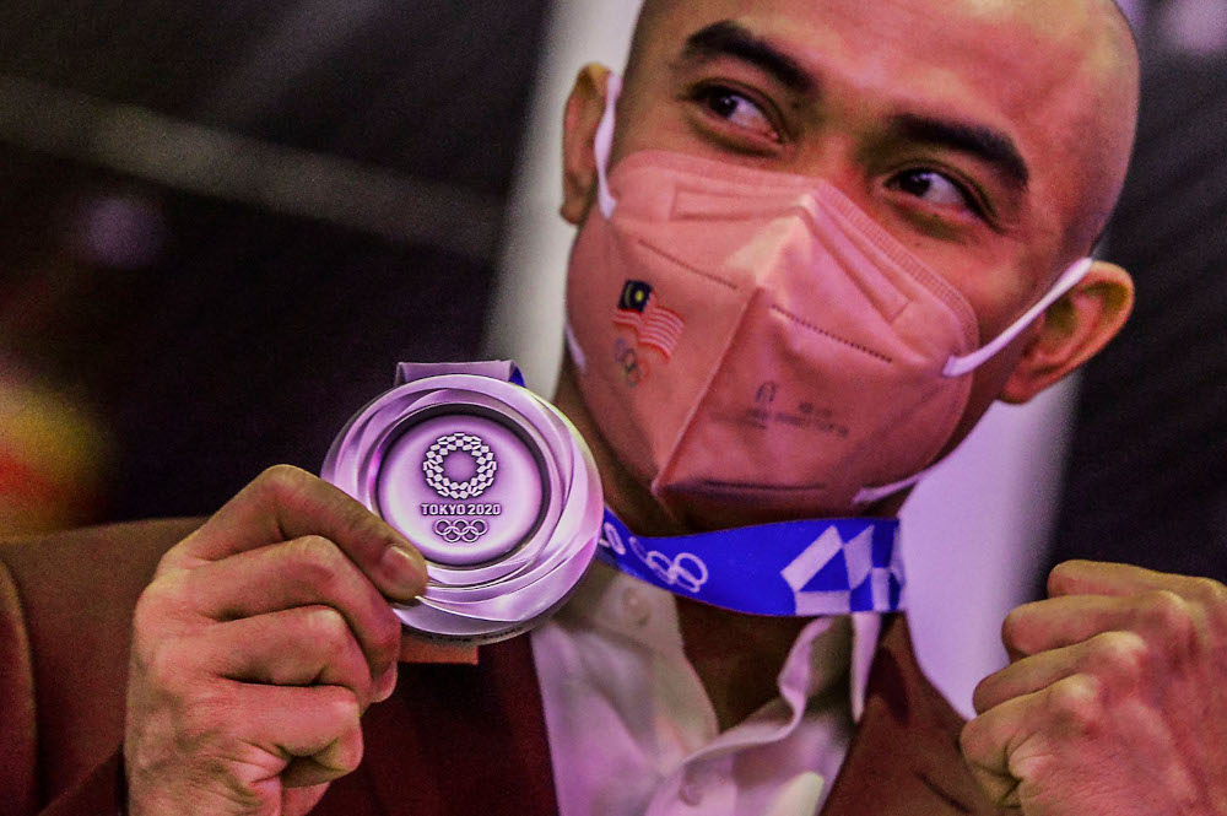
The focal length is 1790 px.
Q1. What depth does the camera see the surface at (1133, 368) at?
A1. 0.860 meters

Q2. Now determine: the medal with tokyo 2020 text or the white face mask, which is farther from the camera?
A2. the white face mask

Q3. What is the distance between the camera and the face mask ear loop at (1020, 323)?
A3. 0.660 meters

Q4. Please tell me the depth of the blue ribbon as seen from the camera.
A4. 0.614 meters

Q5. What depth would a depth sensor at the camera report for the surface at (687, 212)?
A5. 0.624 meters

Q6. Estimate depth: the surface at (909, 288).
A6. 0.626 meters

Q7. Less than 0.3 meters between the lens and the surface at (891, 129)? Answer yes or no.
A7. no

